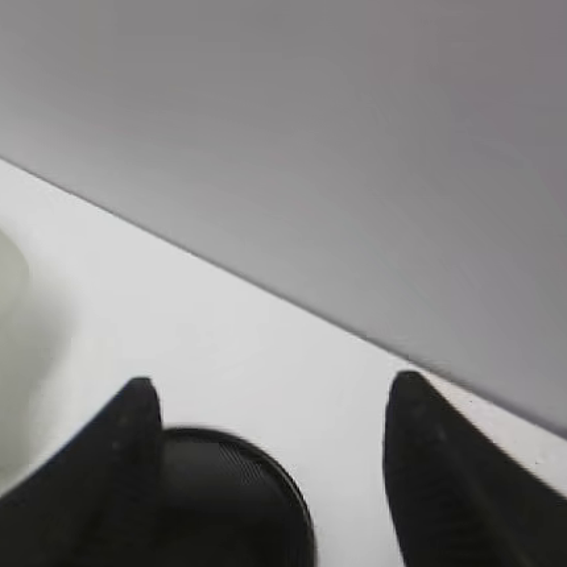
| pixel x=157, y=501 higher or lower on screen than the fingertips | lower |
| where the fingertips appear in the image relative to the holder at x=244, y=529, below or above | above |
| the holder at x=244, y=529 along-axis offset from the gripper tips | 10.5 cm |
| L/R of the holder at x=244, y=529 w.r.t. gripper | left |
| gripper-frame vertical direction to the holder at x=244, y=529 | down |
